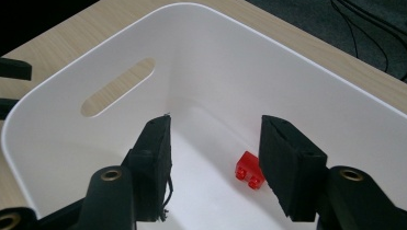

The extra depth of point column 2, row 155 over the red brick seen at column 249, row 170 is 60mm.
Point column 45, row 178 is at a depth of 155mm.
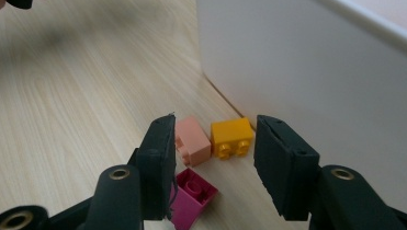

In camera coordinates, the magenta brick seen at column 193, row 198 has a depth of 168mm.
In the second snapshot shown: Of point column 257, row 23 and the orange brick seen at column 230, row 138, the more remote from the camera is the orange brick seen at column 230, row 138.
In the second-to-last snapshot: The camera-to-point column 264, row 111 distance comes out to 235mm.
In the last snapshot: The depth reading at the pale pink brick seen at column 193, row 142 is 189mm.
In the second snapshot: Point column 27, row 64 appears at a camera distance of 277mm.
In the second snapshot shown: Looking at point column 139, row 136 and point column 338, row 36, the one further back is point column 139, row 136.
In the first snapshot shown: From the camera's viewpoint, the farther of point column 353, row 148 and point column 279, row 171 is point column 353, row 148.
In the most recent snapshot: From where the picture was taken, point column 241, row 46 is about 167mm away.
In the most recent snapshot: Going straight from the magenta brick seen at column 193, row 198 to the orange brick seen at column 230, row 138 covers 55mm.
